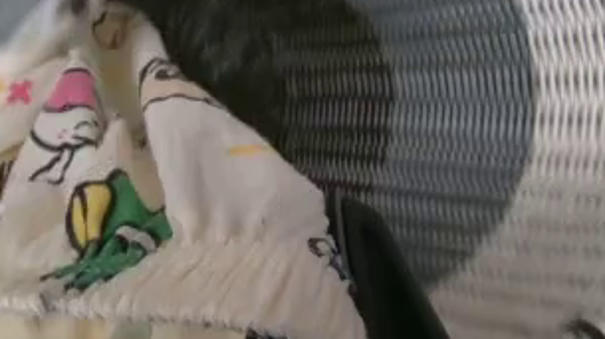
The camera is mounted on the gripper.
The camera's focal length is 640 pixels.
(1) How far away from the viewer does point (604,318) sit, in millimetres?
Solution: Somewhere near 414mm.
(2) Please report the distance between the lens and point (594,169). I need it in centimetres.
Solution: It's roughly 55.7cm from the lens.
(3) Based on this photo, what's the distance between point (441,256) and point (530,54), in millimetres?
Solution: Just about 192mm.
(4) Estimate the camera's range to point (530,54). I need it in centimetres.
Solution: It's 57.5cm away.
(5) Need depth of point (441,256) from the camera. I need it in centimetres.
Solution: About 54.9cm.
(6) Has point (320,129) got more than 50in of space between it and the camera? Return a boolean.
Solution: False
